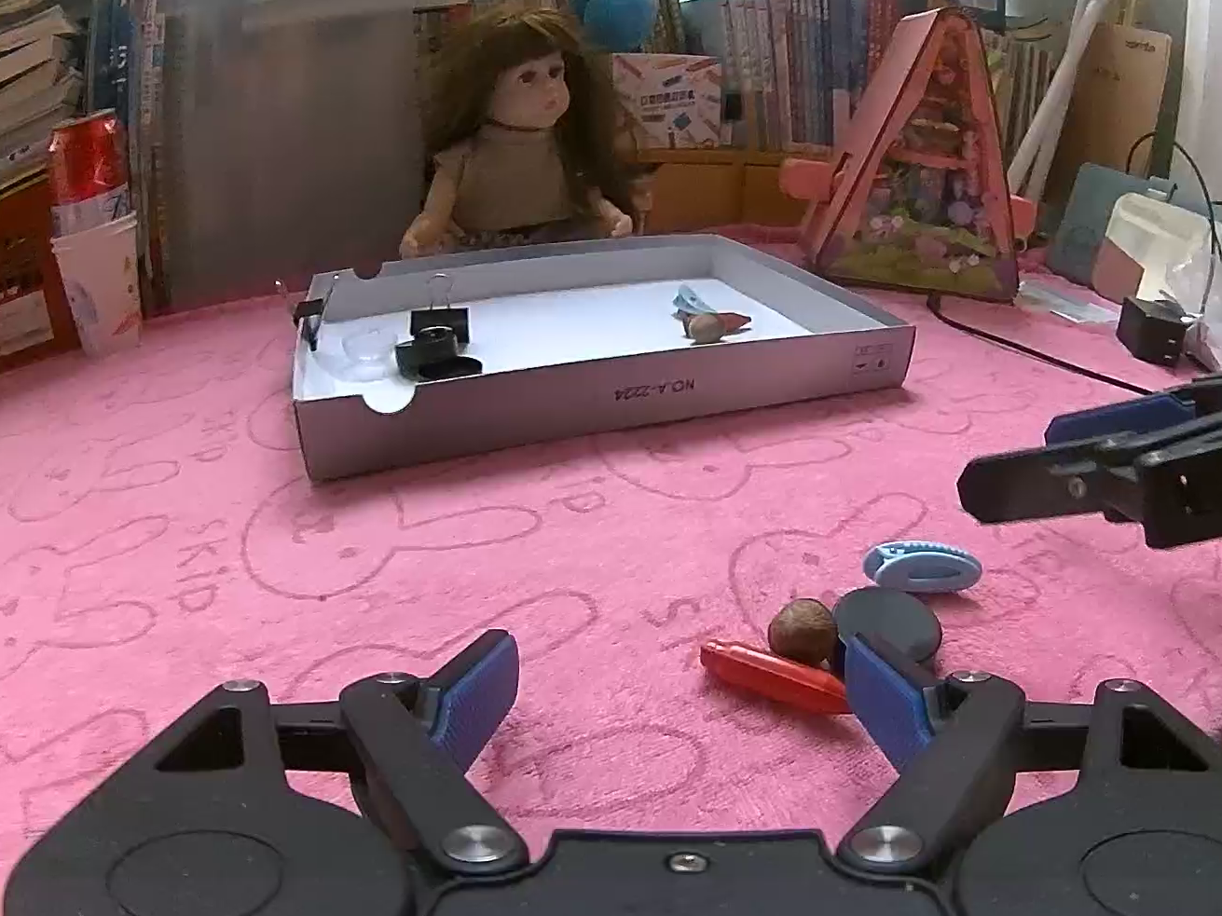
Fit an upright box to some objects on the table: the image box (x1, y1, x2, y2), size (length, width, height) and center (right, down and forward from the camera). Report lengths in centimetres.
- brown nut: [768, 598, 838, 667], [1.7, 1.3, 1.8], [5.0, 5.1, 17.9] cm

